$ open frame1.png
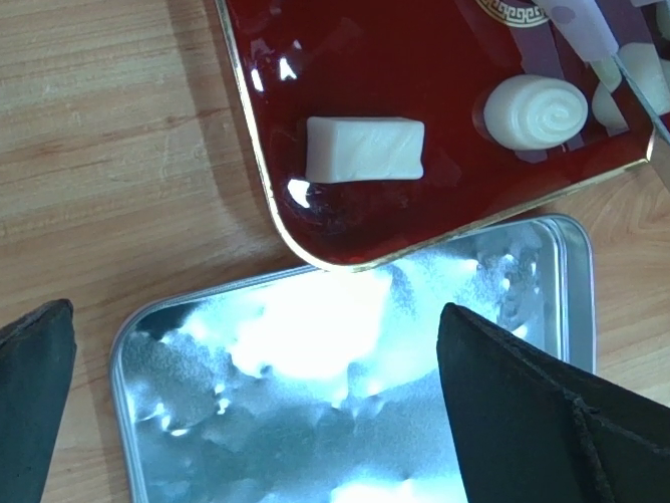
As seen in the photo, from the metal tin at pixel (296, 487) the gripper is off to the left.
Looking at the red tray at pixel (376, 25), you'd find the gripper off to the left in this shot.
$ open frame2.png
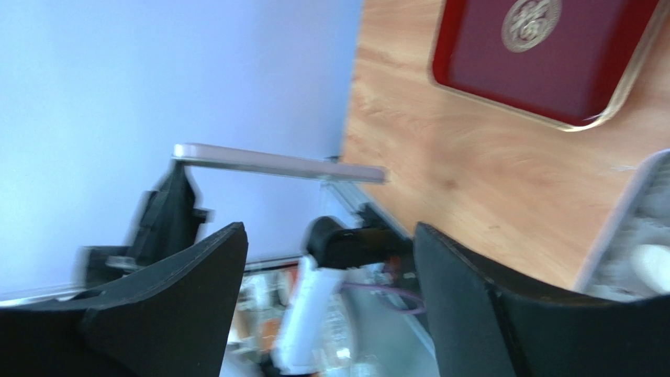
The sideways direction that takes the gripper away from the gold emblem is left.
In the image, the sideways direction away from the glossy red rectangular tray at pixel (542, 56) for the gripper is left.
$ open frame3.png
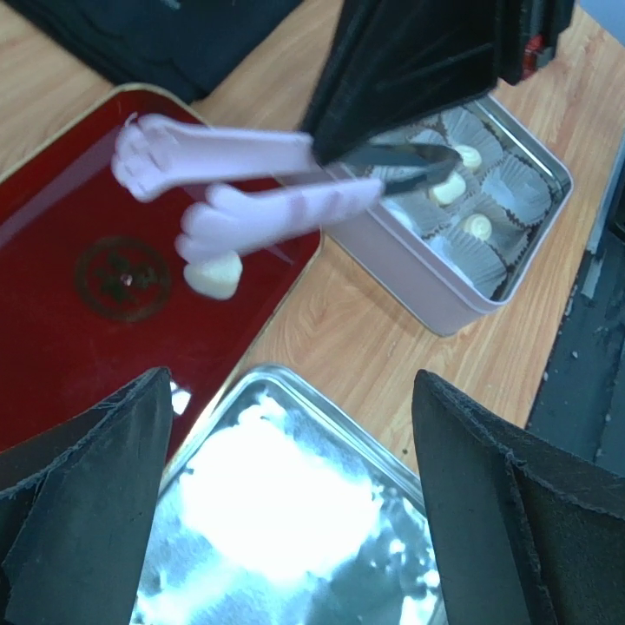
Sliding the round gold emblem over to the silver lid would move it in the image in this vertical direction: down.
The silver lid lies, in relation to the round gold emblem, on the right side of it in the image.
